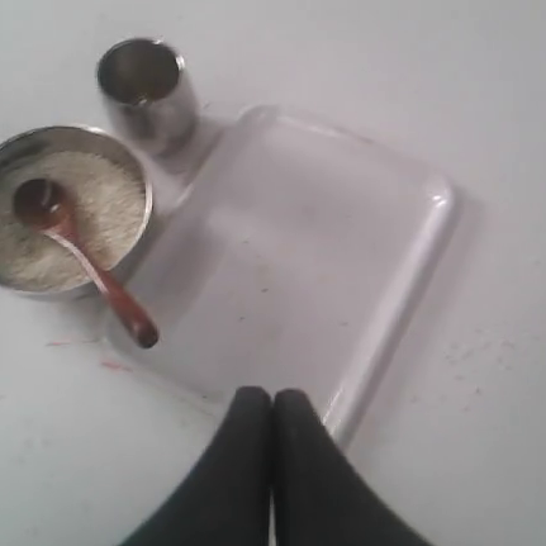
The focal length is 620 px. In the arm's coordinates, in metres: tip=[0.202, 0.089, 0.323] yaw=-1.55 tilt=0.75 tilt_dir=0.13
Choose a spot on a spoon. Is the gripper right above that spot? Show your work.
Spoon: at (105, 285)
Spot straight below the gripper: (308, 505)
Offset right in the picture ~ -0.136 m
Offset up in the picture ~ 0.137 m
Picture right, in the arm's axes = (cos(yaw), sin(yaw)) = (cos(-1.55), sin(-1.55)) = (0.021, -1.000)
Picture up, in the arm's axes = (-sin(yaw), cos(yaw)) = (1.000, 0.021)
Move = offset right * picture right + offset up * picture up = -0.136 * (0.021, -1.000) + 0.137 * (1.000, 0.021) = (0.134, 0.139) m
Goal = tip + move = (0.202, 0.089) + (0.134, 0.139) = (0.336, 0.228) m
Length of the move = sqrt(0.134**2 + 0.139**2) = 0.193 m
Lined up (within 0.02 m)? 0.193 >= 0.02, so no
